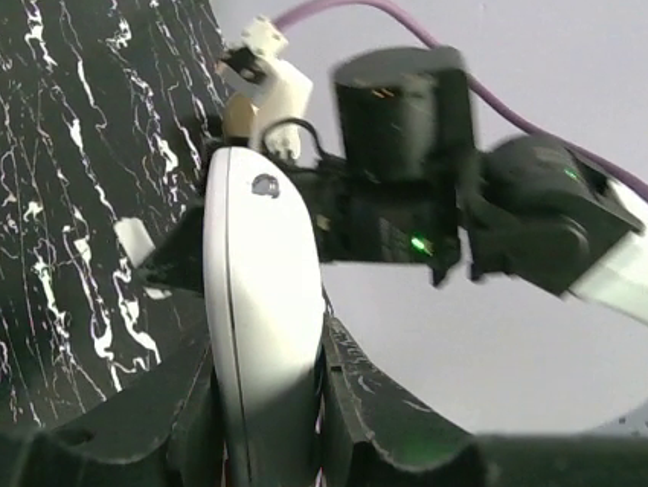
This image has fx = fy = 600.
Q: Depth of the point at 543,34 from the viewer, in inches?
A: Depth: 30.7 in.
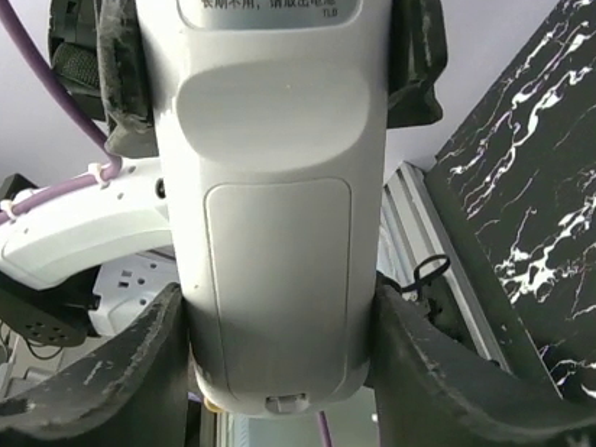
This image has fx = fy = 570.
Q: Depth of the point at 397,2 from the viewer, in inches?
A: Depth: 3.8 in.
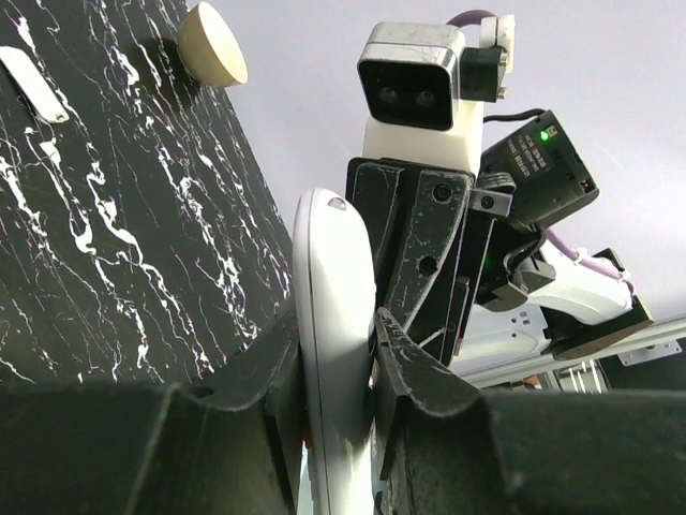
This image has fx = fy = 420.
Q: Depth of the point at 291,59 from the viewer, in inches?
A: Depth: 29.4 in.
